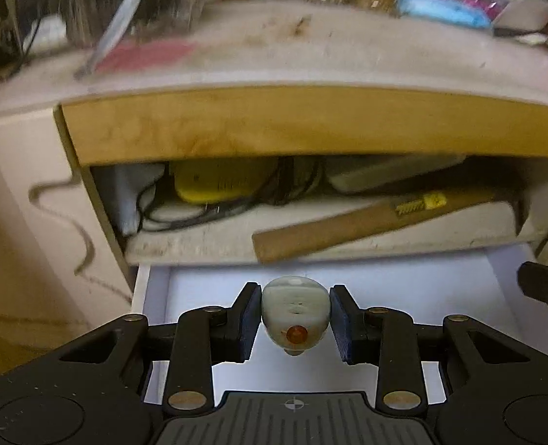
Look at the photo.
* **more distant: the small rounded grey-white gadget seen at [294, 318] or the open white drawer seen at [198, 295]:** the open white drawer
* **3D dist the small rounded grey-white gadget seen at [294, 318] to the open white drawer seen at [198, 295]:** 26.9 centimetres
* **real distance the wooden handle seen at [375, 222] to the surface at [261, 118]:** 16.0 centimetres
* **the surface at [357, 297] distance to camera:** 38.4 centimetres
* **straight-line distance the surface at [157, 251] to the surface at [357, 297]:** 21.4 centimetres
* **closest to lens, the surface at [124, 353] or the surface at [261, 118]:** the surface at [124, 353]
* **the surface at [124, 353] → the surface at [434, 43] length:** 31.6 centimetres
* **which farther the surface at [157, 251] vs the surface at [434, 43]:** the surface at [157, 251]
